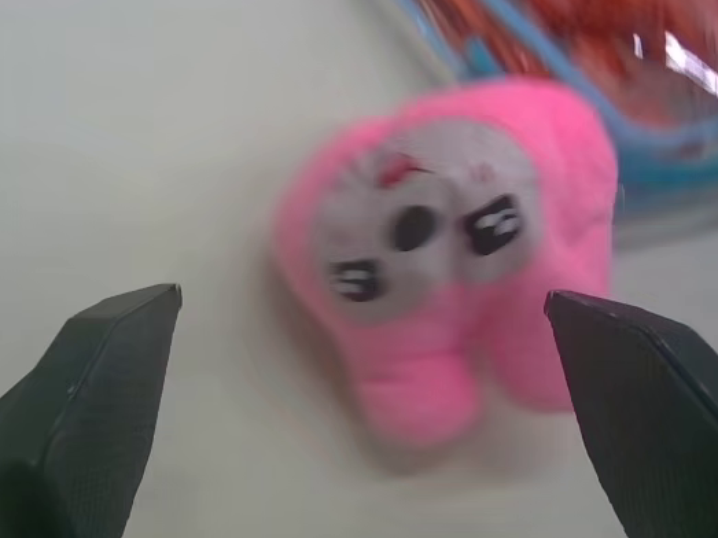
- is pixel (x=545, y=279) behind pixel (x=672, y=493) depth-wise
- Yes
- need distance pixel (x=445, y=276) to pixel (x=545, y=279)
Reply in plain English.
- The Euclidean distance from pixel (x=445, y=276) to pixel (x=545, y=279) measures 2.2 centimetres.
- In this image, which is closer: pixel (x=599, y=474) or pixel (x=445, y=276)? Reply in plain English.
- Out of pixel (x=599, y=474) and pixel (x=445, y=276), closest to the camera is pixel (x=599, y=474).
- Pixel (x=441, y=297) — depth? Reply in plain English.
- Pixel (x=441, y=297) sits 12.5 centimetres from the camera.
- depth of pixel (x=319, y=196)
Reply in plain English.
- The camera sees pixel (x=319, y=196) at a depth of 13.6 centimetres.
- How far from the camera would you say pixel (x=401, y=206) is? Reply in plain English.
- Looking through the camera, pixel (x=401, y=206) is about 12.4 centimetres away.
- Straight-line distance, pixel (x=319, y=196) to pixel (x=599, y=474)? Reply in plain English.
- The distance of pixel (x=319, y=196) from pixel (x=599, y=474) is about 8.6 centimetres.
